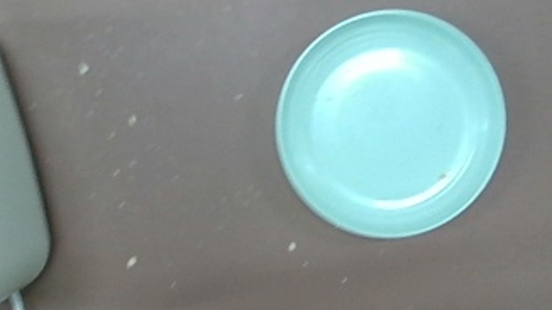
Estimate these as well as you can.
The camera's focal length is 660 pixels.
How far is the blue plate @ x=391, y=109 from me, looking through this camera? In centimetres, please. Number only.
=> 58.7
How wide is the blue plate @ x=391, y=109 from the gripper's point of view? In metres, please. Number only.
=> 0.199
